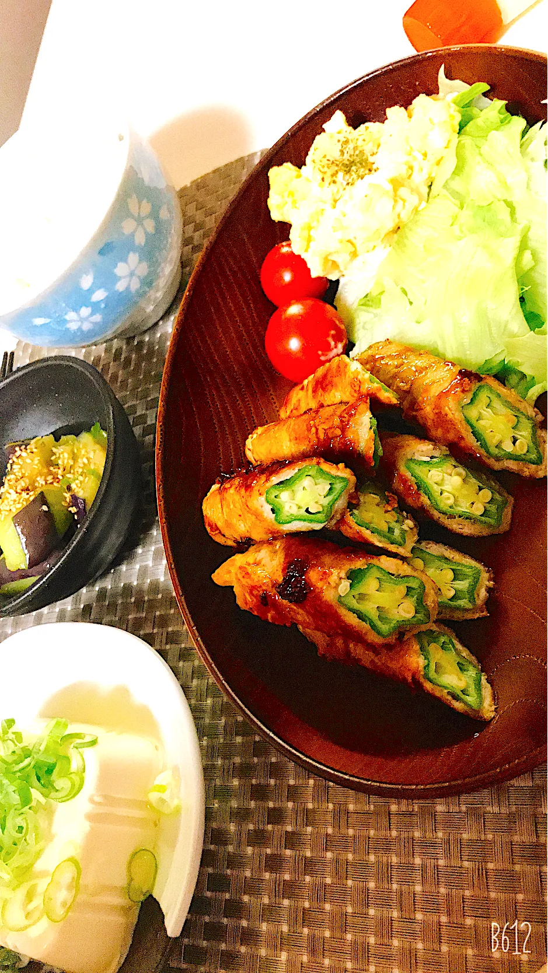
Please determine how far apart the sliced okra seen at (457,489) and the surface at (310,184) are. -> It comes to 12 cm.
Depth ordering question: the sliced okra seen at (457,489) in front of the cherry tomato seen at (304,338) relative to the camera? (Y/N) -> Y.
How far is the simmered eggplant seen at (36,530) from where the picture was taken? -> Roughly 30 cm from the viewpoint.
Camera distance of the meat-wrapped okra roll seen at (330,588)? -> It's roughly 24 cm from the lens.
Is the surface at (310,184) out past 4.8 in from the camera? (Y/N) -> Y.
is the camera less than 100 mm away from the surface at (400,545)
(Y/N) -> N.
